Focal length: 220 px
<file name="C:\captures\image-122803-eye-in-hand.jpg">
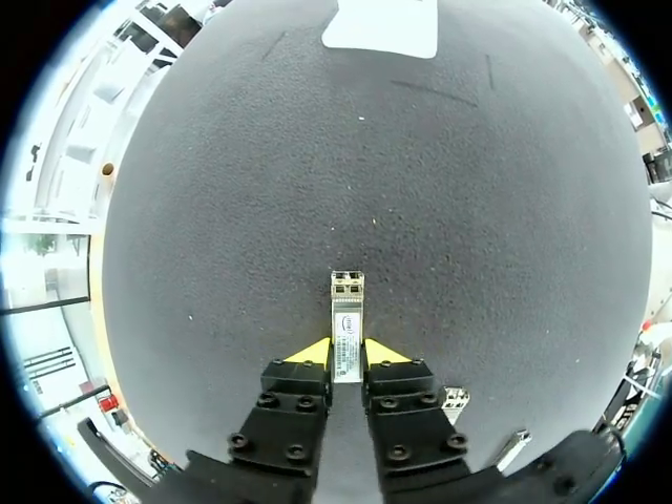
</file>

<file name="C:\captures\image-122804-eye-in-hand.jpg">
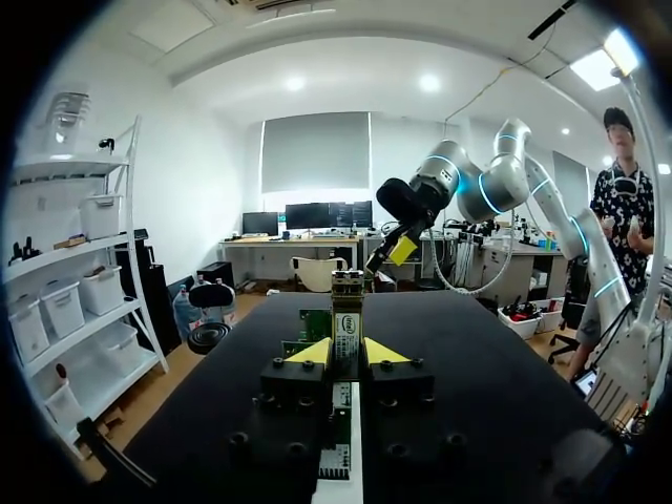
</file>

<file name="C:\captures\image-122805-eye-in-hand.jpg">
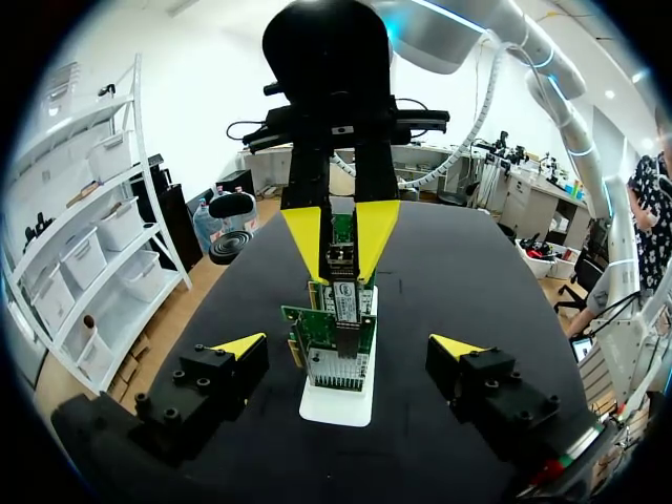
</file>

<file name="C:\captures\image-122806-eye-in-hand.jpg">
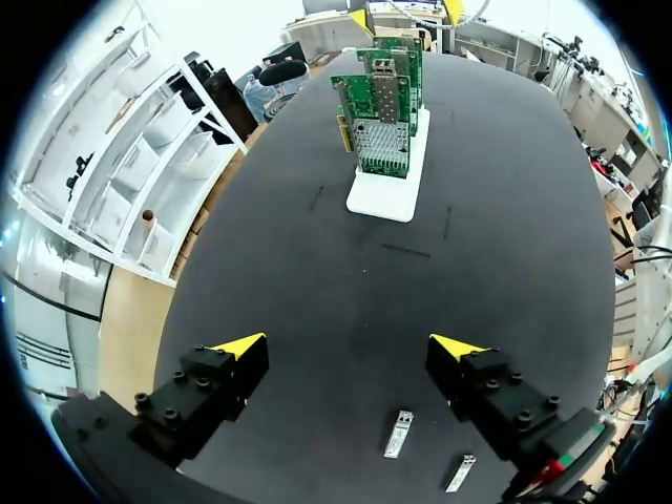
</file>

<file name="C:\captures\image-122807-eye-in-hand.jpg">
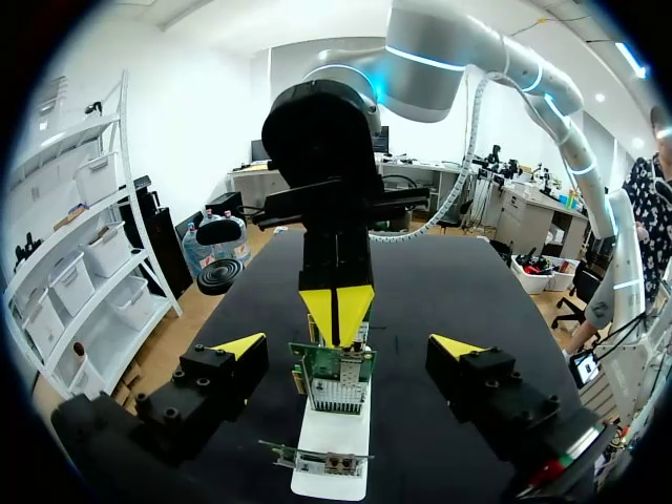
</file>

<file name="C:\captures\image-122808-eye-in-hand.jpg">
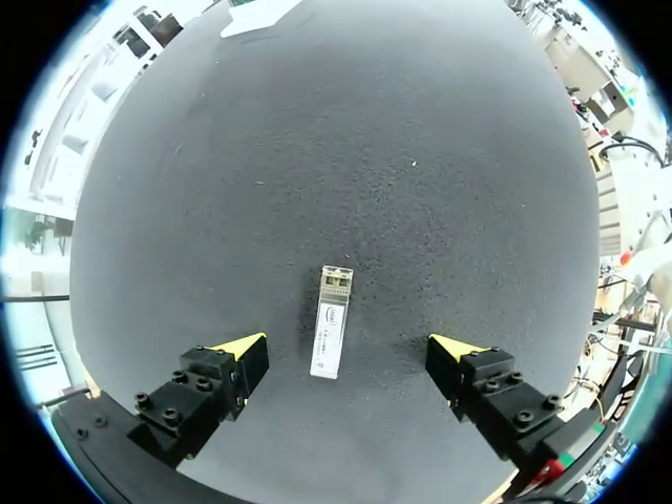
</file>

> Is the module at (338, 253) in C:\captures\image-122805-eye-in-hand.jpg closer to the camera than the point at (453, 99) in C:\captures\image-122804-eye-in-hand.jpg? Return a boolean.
true
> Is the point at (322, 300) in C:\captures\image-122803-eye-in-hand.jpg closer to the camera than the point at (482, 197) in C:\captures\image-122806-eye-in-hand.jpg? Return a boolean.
true
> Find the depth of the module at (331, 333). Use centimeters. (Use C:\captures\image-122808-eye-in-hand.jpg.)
around 10.2cm
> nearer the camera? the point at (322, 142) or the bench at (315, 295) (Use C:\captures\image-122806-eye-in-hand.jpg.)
the bench at (315, 295)
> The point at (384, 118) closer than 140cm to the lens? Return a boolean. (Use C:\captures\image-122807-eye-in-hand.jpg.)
false
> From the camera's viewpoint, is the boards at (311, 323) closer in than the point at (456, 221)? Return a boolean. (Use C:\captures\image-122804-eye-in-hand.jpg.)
true
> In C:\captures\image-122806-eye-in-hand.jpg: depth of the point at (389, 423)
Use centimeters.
around 17.1cm
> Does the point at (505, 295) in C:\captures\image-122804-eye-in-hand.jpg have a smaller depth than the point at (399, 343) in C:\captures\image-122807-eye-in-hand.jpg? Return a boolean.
false
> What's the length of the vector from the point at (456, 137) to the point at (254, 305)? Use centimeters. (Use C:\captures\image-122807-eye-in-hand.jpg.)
around 303.0cm
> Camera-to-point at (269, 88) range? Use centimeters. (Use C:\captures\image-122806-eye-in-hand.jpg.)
around 139.8cm
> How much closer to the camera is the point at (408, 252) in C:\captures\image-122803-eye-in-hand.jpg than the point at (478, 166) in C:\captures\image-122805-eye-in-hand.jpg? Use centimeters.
198.7cm
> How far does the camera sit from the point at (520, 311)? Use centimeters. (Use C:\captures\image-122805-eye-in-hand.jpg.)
around 30.6cm
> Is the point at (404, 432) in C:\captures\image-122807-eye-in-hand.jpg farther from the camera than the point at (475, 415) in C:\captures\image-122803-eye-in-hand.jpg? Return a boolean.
true
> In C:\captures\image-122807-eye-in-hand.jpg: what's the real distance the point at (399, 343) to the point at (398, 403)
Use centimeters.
around 10.4cm
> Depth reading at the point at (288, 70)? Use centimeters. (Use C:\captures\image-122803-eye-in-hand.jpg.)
around 10.8cm
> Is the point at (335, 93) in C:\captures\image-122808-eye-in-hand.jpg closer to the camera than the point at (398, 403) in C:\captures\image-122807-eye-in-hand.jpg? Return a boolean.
true
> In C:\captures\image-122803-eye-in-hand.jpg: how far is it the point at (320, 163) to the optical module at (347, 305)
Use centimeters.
around 7.2cm
